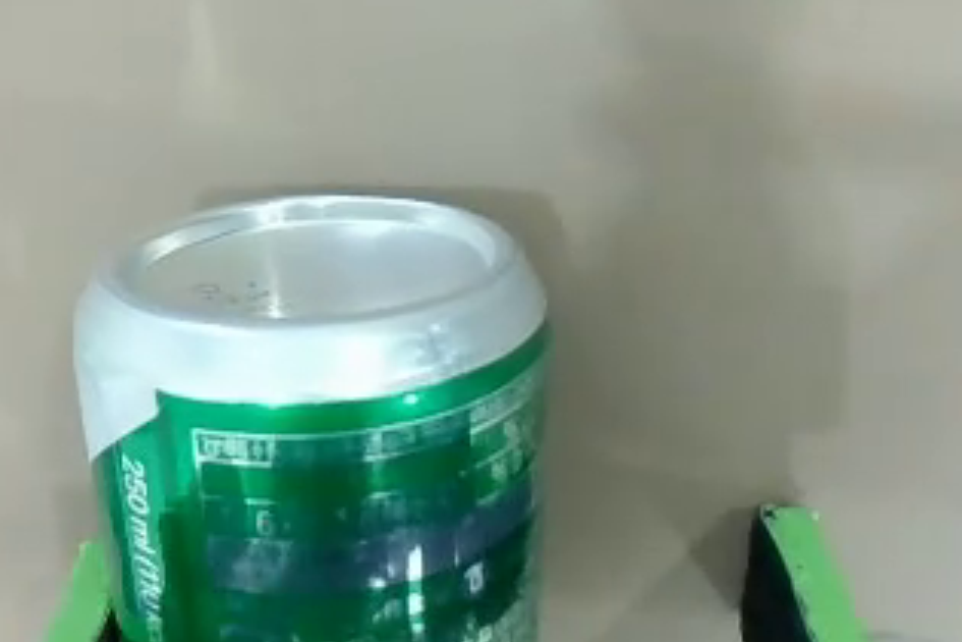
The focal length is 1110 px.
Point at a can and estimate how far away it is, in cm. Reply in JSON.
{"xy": [309, 374], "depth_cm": 9.6}
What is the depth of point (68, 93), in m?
0.143
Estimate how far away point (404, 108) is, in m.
0.133
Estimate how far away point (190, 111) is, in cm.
14.0
